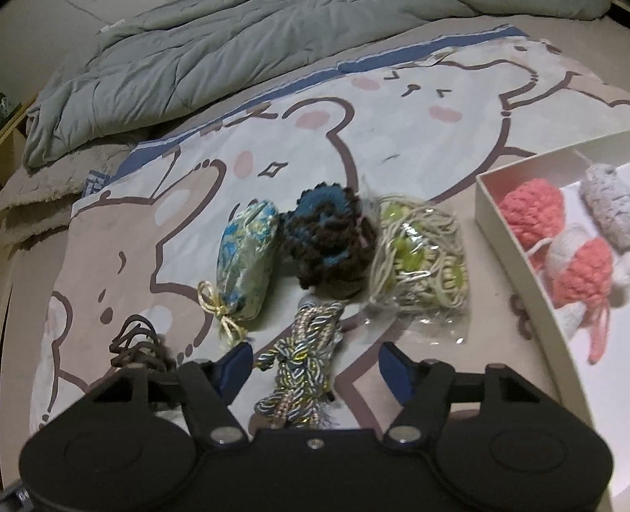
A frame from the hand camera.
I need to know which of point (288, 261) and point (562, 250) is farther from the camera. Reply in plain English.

It would be point (288, 261).

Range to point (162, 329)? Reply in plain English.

Approximately 11.2 in.

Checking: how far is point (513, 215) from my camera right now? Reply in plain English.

Roughly 7.3 in from the viewpoint.

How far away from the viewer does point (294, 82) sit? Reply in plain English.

Point (294, 82) sits about 18.7 in away.

